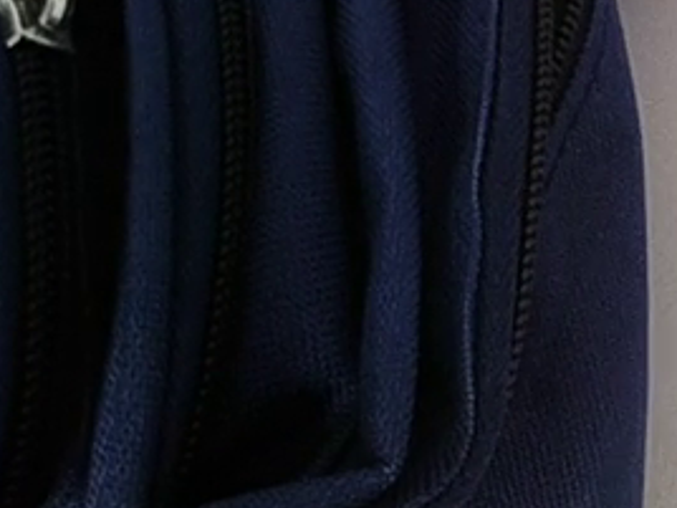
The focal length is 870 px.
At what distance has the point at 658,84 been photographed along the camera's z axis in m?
0.15

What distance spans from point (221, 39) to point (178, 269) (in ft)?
0.09

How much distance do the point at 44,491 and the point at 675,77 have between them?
12.3cm

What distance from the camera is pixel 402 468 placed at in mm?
102

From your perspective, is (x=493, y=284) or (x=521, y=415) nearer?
(x=493, y=284)

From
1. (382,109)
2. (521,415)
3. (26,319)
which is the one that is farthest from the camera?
(521,415)

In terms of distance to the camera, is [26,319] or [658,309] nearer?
[26,319]

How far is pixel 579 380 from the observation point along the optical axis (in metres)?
0.13

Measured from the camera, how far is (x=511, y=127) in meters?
0.11

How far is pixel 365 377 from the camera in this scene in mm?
102

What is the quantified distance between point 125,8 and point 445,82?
42mm

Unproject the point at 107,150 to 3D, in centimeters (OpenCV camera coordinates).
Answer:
(-2.6, -1.2, 9.6)

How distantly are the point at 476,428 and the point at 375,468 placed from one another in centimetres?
1.5

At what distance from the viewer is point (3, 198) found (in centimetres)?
8.7

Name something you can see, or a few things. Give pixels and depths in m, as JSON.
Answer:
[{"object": "bag", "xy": [188, 223], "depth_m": 0.096}]

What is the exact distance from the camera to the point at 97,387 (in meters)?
0.09

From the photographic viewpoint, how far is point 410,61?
114mm

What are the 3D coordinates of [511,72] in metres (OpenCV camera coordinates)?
(0.023, -0.023, 0.111)
